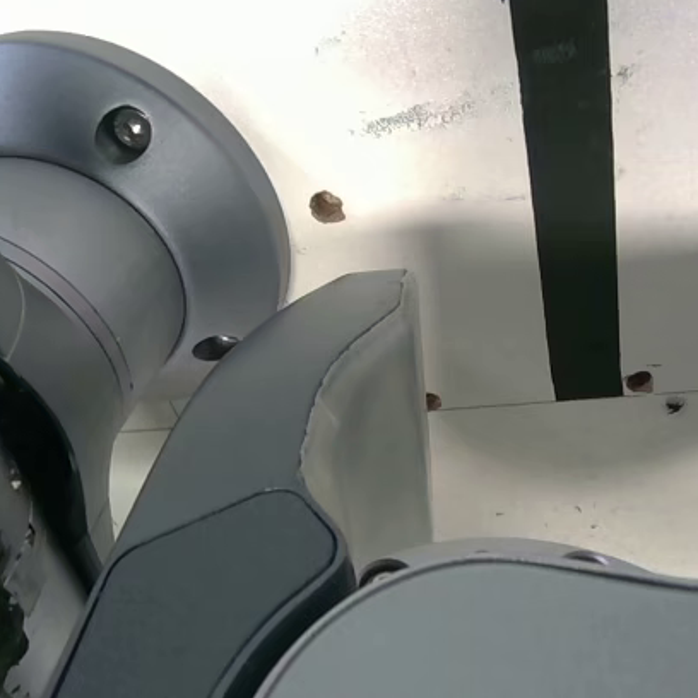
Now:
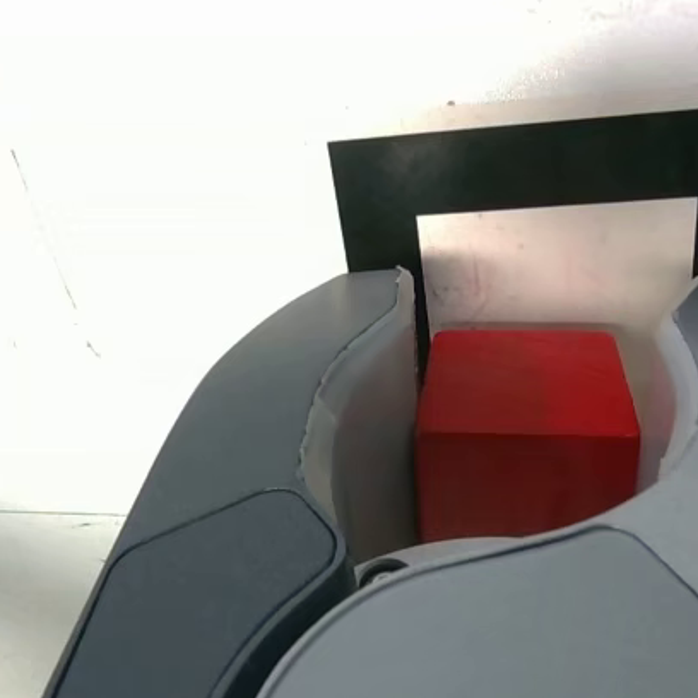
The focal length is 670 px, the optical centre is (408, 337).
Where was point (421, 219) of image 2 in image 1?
out of view
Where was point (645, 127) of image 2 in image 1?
out of view
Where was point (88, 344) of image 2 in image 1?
out of view
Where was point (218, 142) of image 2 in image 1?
out of view
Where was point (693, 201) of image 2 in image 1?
out of view
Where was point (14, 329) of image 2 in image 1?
out of view
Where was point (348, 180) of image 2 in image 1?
out of view
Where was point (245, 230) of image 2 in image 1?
out of view
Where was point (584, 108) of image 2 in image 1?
out of view
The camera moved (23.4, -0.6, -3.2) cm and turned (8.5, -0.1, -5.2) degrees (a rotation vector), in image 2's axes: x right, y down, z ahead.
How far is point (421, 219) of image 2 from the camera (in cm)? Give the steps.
In image 1: out of view, so can't triangulate
Depth by eye ≈ 15.4 cm
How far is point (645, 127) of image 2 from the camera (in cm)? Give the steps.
In image 1: out of view, so can't triangulate
Depth by eye ≈ 13.7 cm
